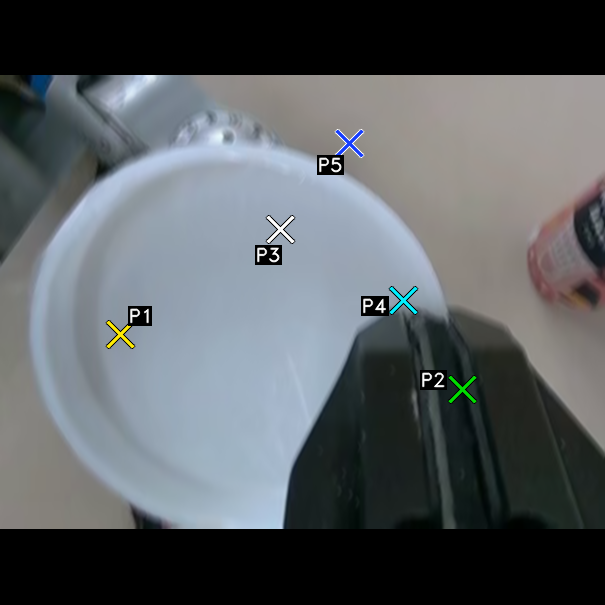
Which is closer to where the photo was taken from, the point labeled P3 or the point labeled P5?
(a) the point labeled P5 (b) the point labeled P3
(b)
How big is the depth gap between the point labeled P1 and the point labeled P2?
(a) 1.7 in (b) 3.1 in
(a)
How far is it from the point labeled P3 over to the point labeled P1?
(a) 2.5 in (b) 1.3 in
(b)
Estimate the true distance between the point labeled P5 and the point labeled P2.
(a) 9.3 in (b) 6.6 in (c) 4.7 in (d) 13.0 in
(d)
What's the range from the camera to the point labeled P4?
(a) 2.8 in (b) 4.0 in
(b)
